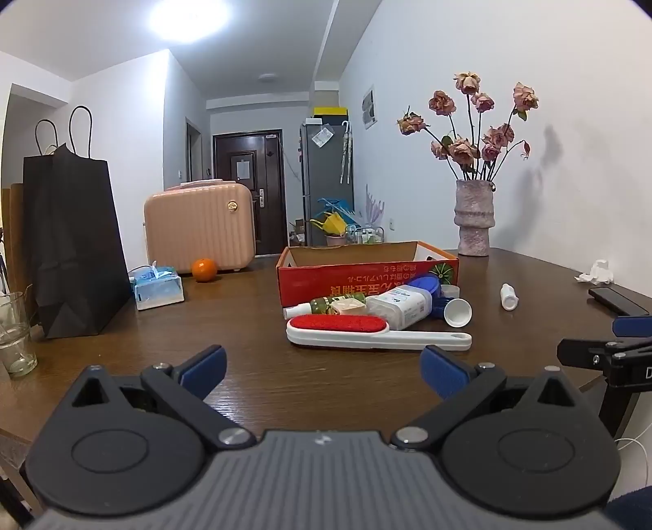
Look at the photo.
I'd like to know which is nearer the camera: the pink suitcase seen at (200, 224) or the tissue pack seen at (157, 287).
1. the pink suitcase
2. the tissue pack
2. the tissue pack
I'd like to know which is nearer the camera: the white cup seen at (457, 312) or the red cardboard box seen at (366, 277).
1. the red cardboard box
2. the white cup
2. the white cup
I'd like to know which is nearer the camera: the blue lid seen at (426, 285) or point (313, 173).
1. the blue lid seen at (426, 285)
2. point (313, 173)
1. the blue lid seen at (426, 285)
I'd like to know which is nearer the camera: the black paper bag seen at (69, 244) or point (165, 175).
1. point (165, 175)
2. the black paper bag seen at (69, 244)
2. the black paper bag seen at (69, 244)
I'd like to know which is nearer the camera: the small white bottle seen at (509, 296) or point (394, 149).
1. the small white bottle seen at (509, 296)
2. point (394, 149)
1. the small white bottle seen at (509, 296)
